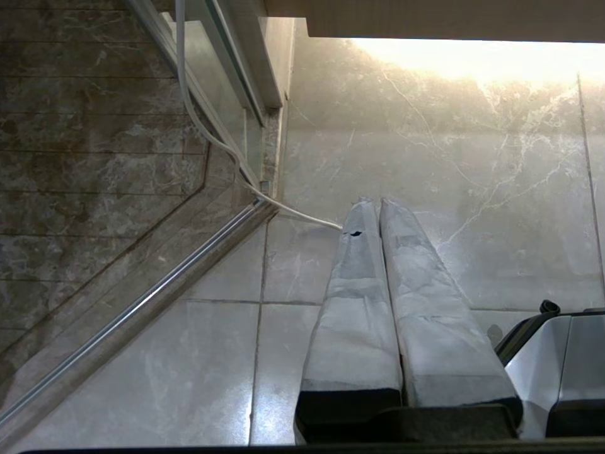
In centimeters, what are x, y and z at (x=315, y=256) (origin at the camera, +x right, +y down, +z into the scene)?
(1.5, 3.2, 46.1)

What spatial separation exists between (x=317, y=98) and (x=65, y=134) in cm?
30.6

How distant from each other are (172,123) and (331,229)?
0.765 ft

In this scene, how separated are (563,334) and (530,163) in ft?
0.860

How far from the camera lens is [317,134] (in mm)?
502

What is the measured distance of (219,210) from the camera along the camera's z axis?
46.9cm

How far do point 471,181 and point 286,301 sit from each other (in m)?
0.252

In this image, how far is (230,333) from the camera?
44.7cm

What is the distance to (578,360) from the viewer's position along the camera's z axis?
26.0cm

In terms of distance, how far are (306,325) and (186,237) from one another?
162 millimetres

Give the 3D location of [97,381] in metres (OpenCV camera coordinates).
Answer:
(-0.213, 0.162, 0.448)

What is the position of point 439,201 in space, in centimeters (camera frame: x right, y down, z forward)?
(15.8, -3.0, 46.3)

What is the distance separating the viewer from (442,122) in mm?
488

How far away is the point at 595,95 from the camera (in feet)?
1.552

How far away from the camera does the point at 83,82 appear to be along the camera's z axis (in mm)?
544

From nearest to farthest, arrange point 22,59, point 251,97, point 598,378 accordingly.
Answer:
point 598,378, point 251,97, point 22,59

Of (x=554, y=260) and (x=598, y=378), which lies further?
(x=554, y=260)

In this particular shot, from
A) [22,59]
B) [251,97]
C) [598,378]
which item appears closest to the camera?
[598,378]

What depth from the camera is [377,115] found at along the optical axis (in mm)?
500

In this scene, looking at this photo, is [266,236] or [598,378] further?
[266,236]

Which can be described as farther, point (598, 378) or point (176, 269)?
point (176, 269)

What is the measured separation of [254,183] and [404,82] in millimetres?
237

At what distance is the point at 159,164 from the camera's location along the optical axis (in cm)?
50.1
